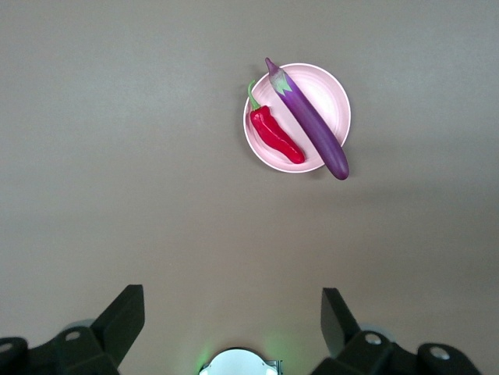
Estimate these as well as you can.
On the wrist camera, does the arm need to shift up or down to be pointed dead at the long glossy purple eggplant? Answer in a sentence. Per the wrist feed, pointing the jaws at the long glossy purple eggplant needs a move up.
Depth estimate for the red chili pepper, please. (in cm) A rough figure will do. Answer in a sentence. The distance between the lens and the red chili pepper is 55 centimetres.
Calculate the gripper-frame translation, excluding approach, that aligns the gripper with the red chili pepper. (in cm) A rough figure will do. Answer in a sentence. The gripper is lined up with the red chili pepper once it moves 4 centimetres right and 14 centimetres up.
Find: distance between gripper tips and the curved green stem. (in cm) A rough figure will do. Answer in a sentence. From the fingertips, the distance to the curved green stem comes to 44 centimetres.
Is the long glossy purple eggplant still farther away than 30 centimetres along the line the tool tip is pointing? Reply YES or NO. YES
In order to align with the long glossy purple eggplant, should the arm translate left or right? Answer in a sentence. Relative to my fingers, the long glossy purple eggplant is on my right.
